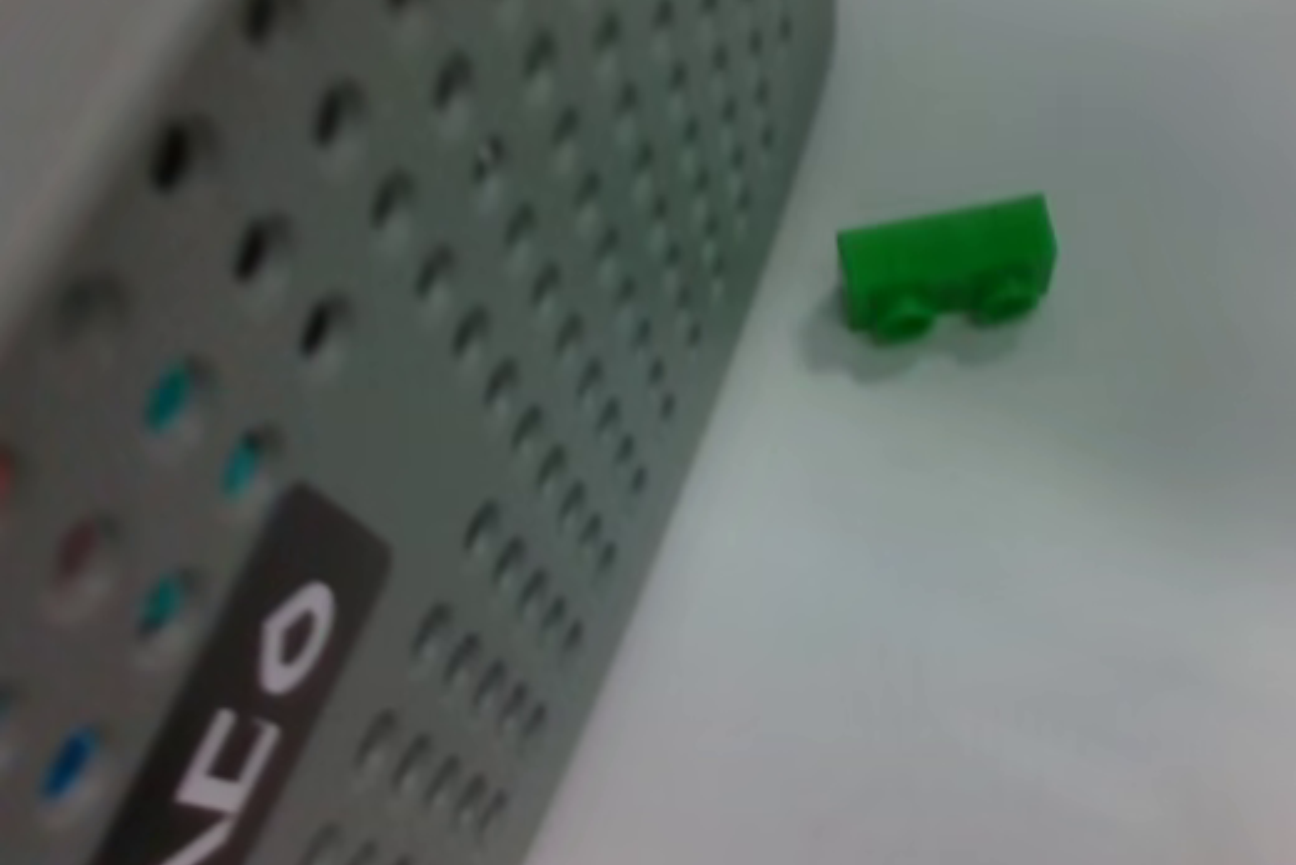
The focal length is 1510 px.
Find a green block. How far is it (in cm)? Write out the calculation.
Pixel: (983, 260)
Edges: (847, 291), (1055, 252)
Size in the image = √((1055 - 847)² + (291 - 252)²) = 212 px
Physical size ≈ 3.1 cm
Distance = focal length · physical size / size in the image = 1510 · 3.1 / 212 = 22.1 cm
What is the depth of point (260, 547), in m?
0.102
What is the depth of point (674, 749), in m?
0.209
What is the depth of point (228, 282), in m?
0.090
